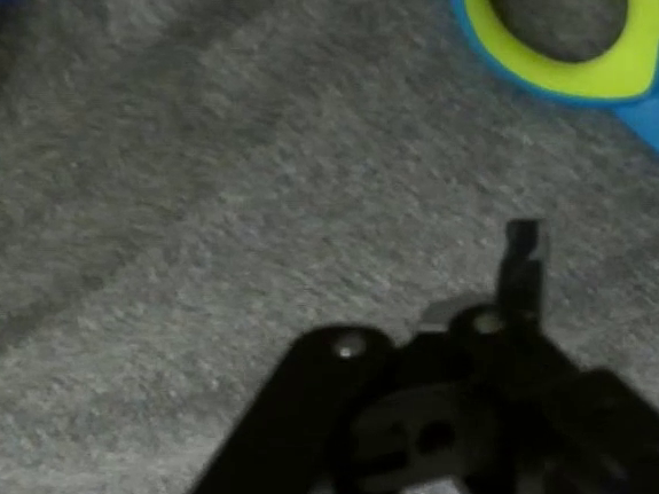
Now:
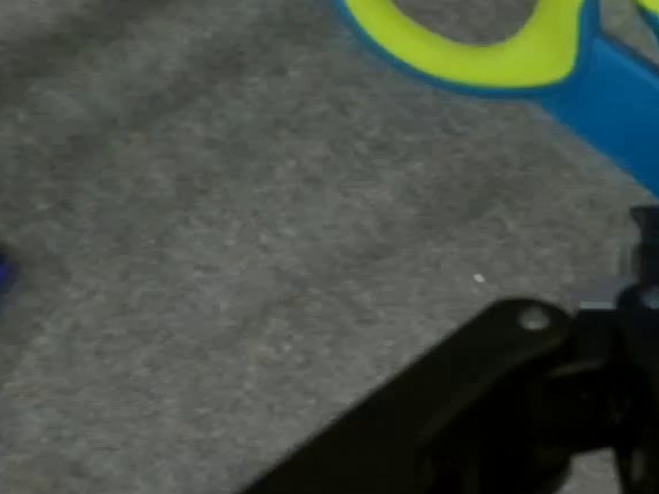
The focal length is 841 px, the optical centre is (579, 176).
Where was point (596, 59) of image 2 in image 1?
moved
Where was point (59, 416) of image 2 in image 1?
[187, 22]
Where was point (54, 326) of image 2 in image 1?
out of view
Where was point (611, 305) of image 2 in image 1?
on the gripper
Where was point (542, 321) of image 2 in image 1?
on the gripper
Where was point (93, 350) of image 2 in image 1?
out of view
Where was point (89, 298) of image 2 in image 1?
out of view
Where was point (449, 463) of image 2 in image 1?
on the gripper
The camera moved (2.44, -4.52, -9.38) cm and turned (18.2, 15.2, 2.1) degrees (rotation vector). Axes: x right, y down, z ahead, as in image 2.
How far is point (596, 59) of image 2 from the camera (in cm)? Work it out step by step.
Match in image 1: it moved, so can't triangulate
Estimated depth ≈ 13.9 cm
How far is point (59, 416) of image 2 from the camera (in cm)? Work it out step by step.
Match in image 1: (187, 22)
Lens distortion: small
With the camera's turn undone = (187, 22) rotated by (-18.2, -15.2, -2.1) degrees = (-130, 312)
Shift in x = -130 − 59 = -189 px
Pixels from centre = -130 − 579 = -709 px
Depth = (focal length × move right − pixels from centre × move ahead) / shift = (841 × 2.44 − (-709) × (-9.38)) / (-189) = (2052.04 − 6650.42) / (-189) = -4598.38 / (-189) = 24.3 cm
